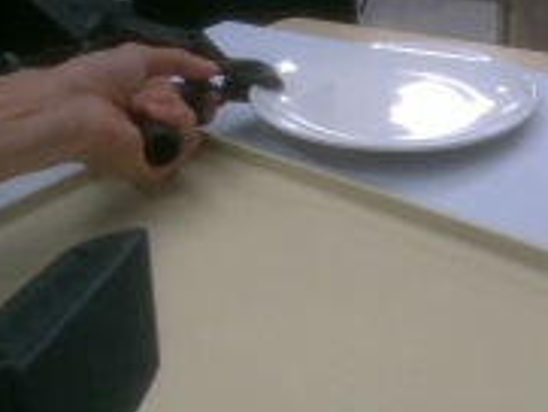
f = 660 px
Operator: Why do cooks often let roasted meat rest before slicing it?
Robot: Resting helps the meat hold on to its juices when it is cut.
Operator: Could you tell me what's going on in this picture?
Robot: A hand holds a dark tool against the rim of a shiny white plate, with a beige tray-like surface in front.
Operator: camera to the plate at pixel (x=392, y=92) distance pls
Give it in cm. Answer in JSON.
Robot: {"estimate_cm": 51.8}
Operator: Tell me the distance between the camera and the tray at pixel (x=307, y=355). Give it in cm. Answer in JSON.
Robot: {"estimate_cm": 28.4}
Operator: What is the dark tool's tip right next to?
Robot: The edge of the white plate
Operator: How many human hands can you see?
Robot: Just one
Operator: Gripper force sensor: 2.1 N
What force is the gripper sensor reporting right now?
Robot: The gripper force sensor reads 2.1 N.
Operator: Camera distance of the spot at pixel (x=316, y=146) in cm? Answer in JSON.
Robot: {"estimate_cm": 46.0}
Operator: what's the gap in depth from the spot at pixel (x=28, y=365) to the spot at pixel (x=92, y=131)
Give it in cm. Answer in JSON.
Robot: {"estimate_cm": 31.1}
